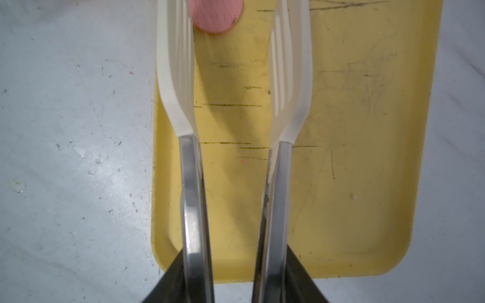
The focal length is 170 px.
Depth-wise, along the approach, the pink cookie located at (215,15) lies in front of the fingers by 3 inches.
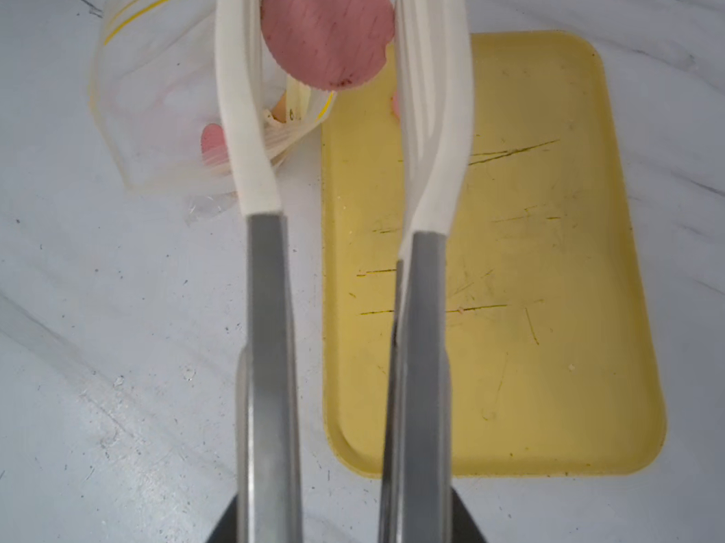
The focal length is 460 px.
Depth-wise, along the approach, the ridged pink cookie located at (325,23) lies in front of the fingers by 3 inches.
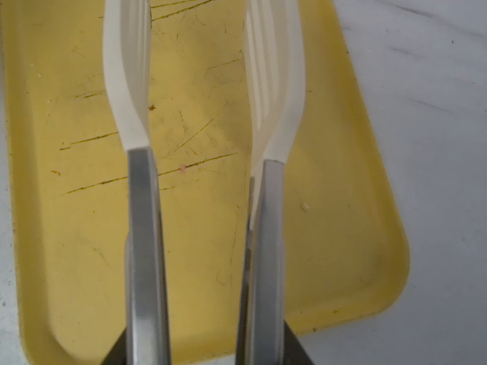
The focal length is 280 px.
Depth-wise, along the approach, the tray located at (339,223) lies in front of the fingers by 3 inches.
